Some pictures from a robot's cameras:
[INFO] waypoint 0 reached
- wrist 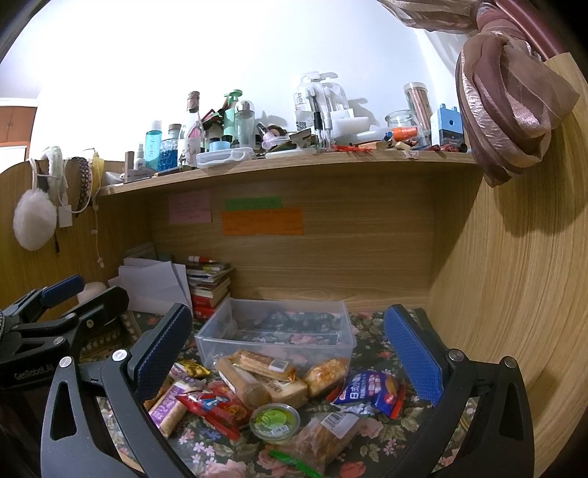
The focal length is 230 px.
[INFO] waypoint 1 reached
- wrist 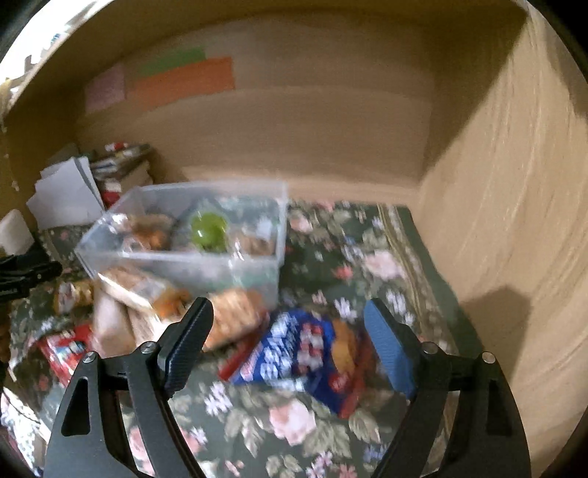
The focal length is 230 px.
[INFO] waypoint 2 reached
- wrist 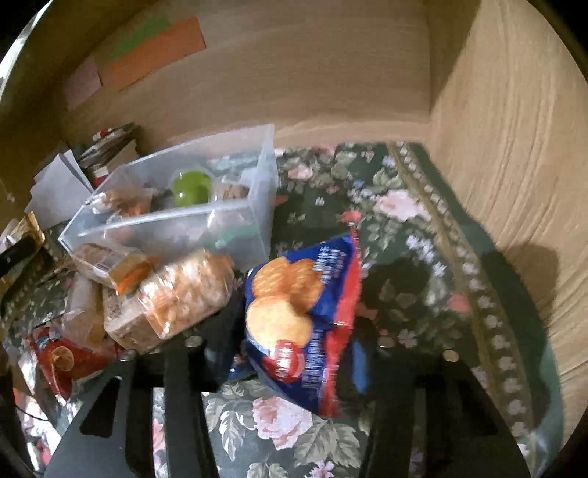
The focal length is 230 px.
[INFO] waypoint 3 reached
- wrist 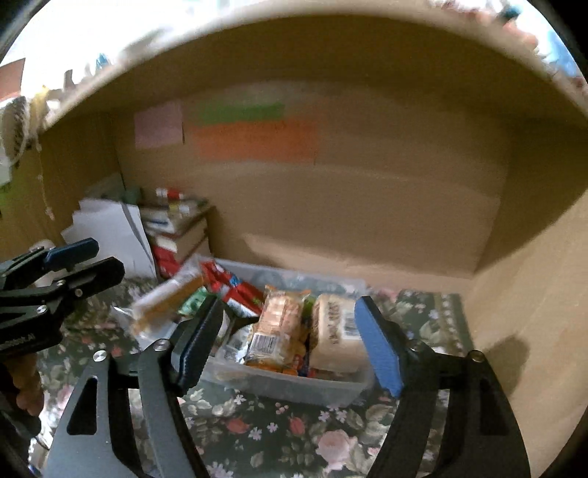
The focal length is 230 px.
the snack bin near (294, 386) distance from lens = 18.1 cm.
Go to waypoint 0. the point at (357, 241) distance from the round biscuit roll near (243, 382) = 37.9 cm.
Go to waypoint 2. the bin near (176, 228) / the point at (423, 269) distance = 19.2 cm.
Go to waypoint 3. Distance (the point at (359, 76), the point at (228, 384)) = 41.5 cm.
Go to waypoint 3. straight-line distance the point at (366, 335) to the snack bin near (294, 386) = 12.9 cm.
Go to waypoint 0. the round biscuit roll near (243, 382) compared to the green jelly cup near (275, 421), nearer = The green jelly cup.
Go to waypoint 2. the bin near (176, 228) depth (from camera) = 15.3 cm.
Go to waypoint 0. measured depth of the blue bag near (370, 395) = 22.1 cm.
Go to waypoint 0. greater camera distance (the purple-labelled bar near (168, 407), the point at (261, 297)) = The point at (261, 297).
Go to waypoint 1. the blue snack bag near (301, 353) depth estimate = 13.4 cm.
